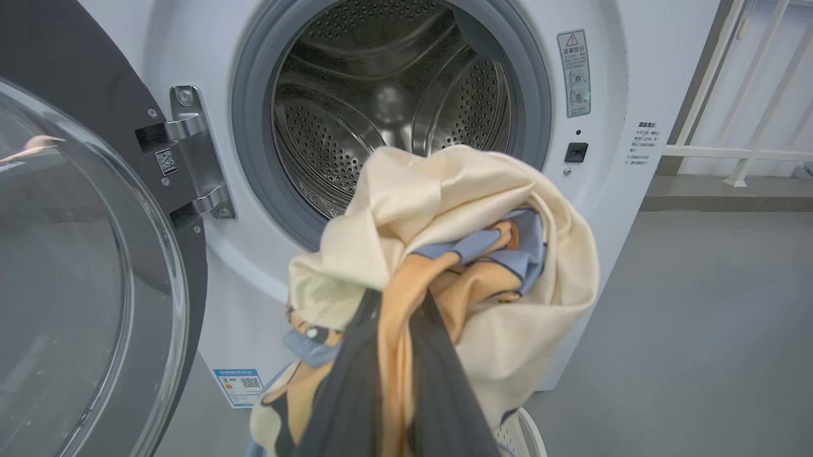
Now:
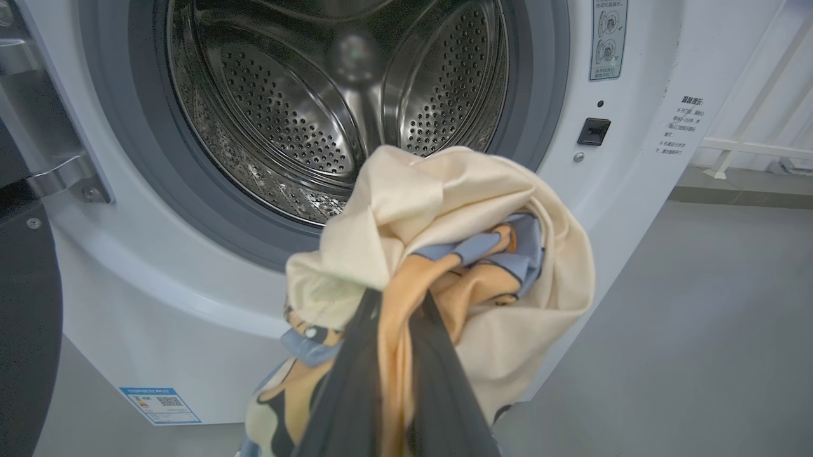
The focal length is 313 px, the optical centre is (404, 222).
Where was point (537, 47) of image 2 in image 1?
[526, 99]
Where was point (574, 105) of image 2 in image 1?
[558, 134]
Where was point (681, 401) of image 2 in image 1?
[704, 394]
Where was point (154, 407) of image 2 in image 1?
[236, 388]
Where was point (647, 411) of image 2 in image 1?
[670, 403]
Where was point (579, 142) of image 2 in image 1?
[566, 160]
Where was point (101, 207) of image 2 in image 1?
[227, 221]
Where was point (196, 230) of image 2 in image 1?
[290, 237]
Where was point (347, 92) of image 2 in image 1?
[383, 132]
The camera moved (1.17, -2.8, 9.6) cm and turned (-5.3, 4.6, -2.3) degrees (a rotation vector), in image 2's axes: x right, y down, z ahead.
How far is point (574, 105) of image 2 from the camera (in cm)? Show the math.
Same point in image 1: (558, 134)
Lens distortion: small
Corrected for the turn = (558, 134) rotated by (5.3, -4.6, 2.3) degrees = (536, 111)
Shift in x = 536 - 574 = -38 px
Pixels from centre = 536 - 404 = 132 px
Depth = (focal length * move right - pixels from centre * move ahead) / shift = (313 * 1.17 - 132 * 9.6) / (-38) = (366.21 - 1267.2) / (-38) = -900.99 / (-38) = 23.7 cm
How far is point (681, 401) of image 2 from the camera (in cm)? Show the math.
Same point in image 1: (704, 394)
Lens distortion: too large to triangulate
Estimated depth ~ 52.3 cm
